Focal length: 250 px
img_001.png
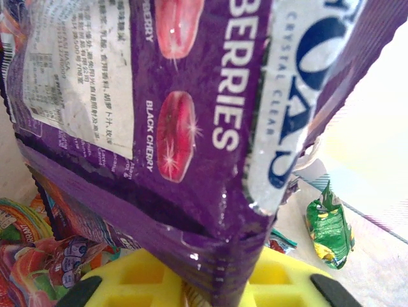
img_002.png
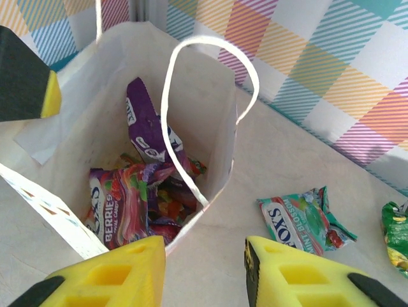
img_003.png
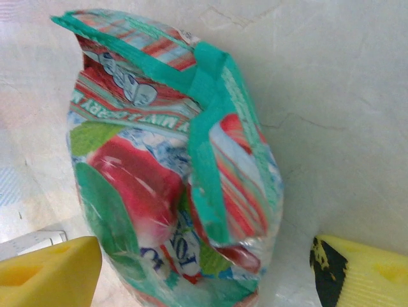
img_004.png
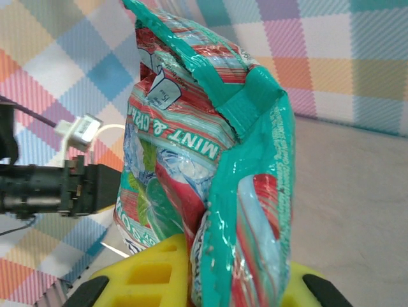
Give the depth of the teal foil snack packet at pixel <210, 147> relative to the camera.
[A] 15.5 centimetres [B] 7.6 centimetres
B
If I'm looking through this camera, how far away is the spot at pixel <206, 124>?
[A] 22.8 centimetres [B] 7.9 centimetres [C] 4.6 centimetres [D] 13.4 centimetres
B
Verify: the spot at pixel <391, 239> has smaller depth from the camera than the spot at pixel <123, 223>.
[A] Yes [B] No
B
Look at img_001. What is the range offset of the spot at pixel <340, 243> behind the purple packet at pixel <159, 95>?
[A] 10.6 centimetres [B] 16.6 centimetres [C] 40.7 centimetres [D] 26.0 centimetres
C
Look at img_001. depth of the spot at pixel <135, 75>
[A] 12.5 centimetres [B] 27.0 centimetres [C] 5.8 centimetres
C
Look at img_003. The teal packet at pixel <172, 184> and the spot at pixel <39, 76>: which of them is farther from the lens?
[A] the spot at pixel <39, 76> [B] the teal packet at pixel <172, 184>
A
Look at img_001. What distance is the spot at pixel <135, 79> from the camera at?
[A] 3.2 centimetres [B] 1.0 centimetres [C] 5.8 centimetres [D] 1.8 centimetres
C
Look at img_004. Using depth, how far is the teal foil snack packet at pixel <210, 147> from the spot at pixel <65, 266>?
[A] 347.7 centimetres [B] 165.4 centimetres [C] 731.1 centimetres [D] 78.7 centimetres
D
